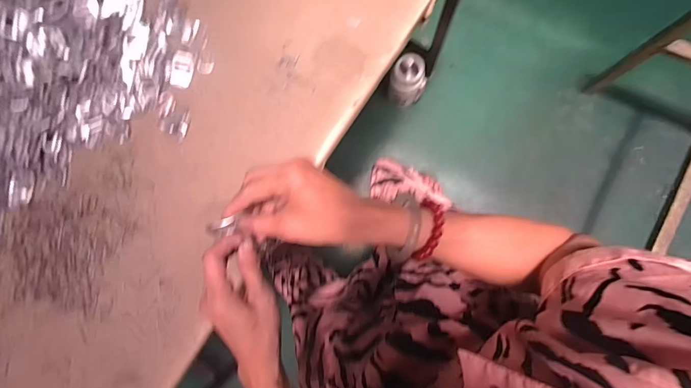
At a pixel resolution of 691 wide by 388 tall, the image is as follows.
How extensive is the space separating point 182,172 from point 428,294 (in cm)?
35.8

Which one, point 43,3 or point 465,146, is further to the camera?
point 465,146

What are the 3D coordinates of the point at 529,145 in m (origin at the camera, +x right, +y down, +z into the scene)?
(0.609, -0.159, 1.279)

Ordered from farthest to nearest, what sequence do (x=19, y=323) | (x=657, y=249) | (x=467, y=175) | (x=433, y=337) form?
(x=467, y=175), (x=657, y=249), (x=19, y=323), (x=433, y=337)

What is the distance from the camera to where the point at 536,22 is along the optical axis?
1.326m

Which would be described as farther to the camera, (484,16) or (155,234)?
(484,16)

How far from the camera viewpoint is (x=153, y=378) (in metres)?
0.490

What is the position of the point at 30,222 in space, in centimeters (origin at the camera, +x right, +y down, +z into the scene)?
(-43.3, 4.0, 53.2)

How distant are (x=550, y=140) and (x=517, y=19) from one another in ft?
1.433

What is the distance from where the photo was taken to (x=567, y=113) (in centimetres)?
125.6

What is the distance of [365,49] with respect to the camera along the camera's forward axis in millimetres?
524

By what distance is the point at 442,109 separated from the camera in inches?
49.99

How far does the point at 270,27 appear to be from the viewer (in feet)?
1.779

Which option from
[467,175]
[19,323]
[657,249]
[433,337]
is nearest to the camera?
[433,337]

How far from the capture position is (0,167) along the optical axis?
21.05 inches

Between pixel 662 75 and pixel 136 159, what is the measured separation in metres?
1.465

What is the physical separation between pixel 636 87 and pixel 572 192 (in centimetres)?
40.1

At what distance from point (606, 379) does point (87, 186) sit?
1.984ft

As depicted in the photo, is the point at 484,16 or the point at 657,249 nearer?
the point at 657,249

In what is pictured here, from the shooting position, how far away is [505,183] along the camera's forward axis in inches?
50.06

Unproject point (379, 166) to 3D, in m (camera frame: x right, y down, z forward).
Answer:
(0.073, -0.059, 0.822)

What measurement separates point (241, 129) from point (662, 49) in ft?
3.441

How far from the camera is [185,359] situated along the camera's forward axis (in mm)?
491
